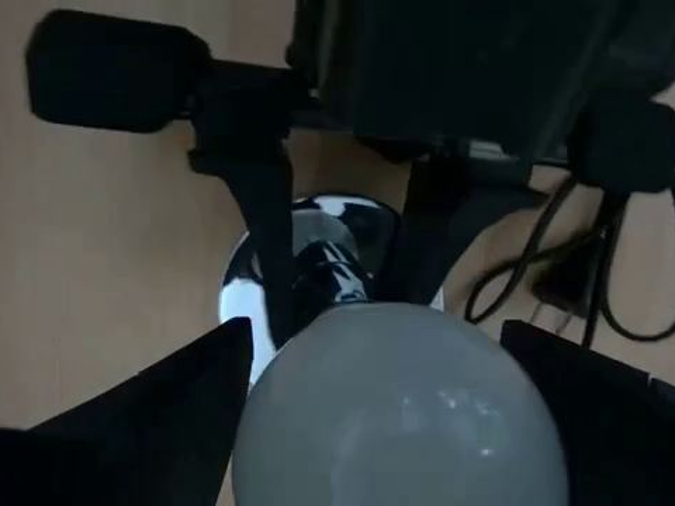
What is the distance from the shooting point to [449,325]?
0.280 feet

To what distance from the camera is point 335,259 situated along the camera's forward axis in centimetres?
21.1

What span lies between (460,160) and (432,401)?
10.3 cm

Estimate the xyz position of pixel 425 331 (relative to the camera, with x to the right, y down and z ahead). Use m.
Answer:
(0.016, 0.014, 0.082)

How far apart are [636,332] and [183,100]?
0.283 m

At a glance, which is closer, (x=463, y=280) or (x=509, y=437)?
(x=509, y=437)

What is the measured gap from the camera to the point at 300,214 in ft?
0.698

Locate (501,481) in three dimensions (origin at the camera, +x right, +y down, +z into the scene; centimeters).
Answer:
(2.6, 3.6, 7.0)

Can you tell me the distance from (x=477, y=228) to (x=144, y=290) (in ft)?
0.528

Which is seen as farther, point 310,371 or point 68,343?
point 68,343

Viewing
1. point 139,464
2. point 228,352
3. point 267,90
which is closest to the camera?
point 139,464

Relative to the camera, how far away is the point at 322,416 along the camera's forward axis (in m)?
0.073

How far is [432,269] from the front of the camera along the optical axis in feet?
0.537

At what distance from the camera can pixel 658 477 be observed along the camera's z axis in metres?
0.065

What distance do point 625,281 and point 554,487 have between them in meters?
0.235

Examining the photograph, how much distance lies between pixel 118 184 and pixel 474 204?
6.44 inches

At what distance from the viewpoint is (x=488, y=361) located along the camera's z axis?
0.263 ft

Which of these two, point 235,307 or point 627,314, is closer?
point 235,307

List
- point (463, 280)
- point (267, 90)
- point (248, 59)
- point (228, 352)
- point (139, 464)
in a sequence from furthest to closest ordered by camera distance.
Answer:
point (463, 280) > point (248, 59) > point (267, 90) > point (228, 352) > point (139, 464)

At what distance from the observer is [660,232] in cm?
26.8

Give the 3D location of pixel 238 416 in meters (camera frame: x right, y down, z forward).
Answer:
(-0.021, 0.035, 0.096)

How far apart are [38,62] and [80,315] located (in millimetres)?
146

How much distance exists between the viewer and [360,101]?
0.077 meters
